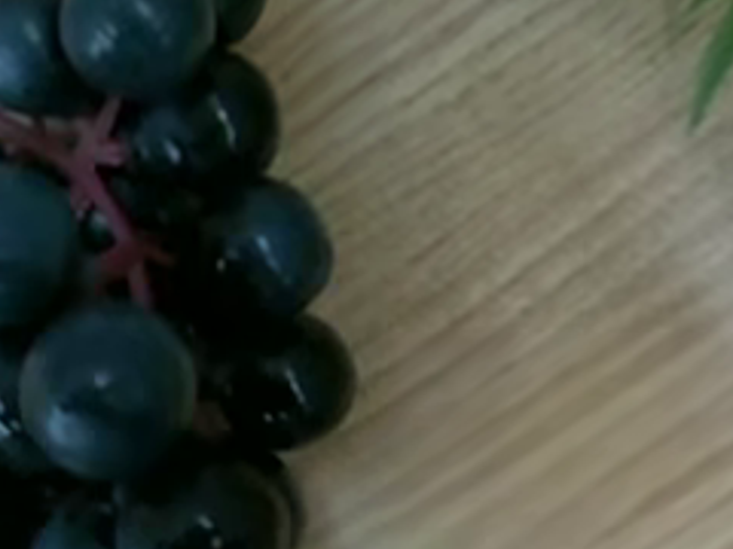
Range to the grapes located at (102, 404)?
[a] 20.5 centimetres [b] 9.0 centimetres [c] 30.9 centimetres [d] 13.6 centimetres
[d]
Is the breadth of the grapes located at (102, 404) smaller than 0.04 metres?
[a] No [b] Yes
[b]
